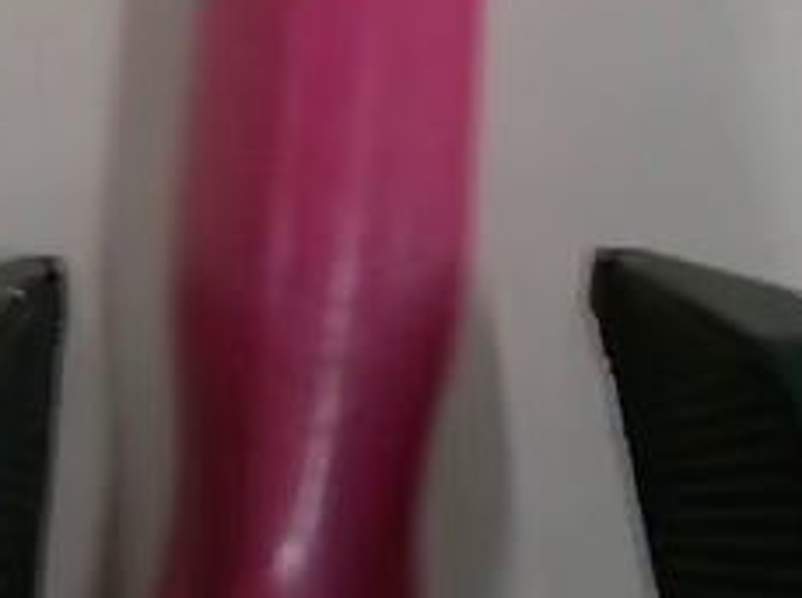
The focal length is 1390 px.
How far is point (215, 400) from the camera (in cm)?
9.4
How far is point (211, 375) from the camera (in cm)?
9.5
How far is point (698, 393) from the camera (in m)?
0.082
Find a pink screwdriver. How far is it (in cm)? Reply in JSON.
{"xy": [337, 64], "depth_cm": 9.8}
